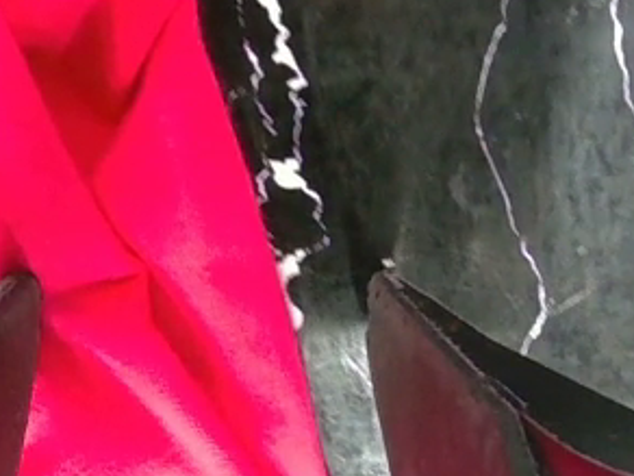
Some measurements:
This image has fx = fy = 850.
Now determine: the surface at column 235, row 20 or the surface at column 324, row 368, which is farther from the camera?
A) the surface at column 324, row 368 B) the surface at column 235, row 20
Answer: A
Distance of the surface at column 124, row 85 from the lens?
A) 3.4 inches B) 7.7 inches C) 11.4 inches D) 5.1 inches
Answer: D
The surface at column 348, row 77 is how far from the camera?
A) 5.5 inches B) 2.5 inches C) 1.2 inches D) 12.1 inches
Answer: A
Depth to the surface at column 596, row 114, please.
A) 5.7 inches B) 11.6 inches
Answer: A
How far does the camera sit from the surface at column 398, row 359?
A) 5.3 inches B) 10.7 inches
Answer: A
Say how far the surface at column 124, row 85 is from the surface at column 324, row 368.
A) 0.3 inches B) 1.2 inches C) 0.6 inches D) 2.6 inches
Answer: D
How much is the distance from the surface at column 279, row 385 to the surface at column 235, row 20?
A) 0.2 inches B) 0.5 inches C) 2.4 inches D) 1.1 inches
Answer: C
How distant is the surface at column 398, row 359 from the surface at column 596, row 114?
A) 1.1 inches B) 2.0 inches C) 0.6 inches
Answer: B
